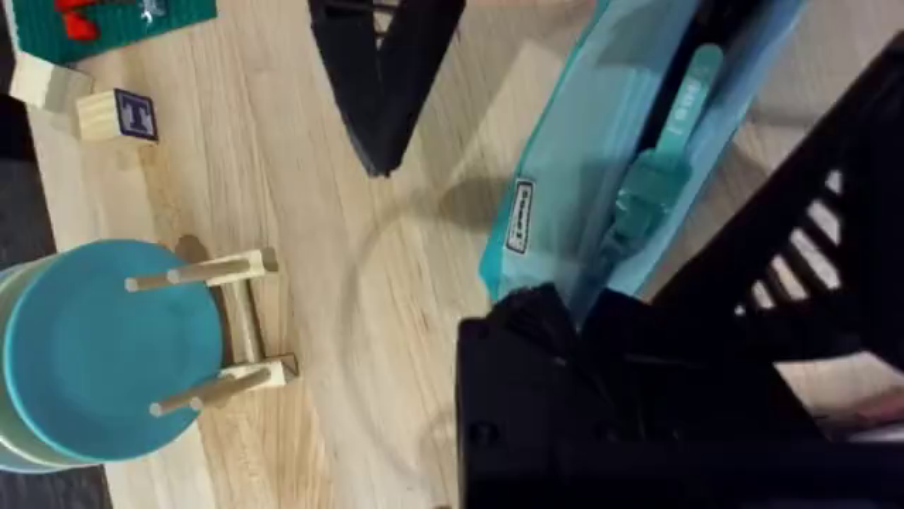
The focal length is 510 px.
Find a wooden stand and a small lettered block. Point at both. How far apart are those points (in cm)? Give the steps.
Wooden stand: pixel (262, 373), depth ≈ 30.3 cm
Small lettered block: pixel (117, 120), depth ≈ 31.2 cm
Offset in the image plane ≈ 17.6 cm
Depth offset = 31.2 − 30.3 = 0.9 cm
Distance = √(offset in the image plane² + depth offset²) = √(17.6² + 0.9²) = 17.6 cm
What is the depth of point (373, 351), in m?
0.310
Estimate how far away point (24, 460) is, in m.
0.249
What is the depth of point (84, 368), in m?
0.249
